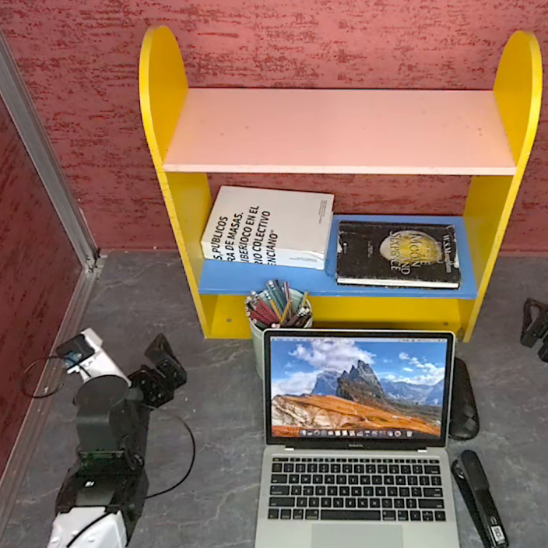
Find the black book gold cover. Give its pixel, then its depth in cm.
(370, 254), 101.1 cm
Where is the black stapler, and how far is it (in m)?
(468, 471), 0.872 m
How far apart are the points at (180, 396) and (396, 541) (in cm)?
44.4
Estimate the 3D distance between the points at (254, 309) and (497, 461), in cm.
47.6
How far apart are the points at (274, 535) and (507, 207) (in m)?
0.601
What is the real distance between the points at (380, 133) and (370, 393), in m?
0.406
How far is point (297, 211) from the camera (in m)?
1.044
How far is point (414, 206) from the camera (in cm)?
116.8
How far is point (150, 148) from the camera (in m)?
0.759
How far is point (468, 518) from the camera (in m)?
0.878
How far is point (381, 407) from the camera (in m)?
0.922
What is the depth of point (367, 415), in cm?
92.6
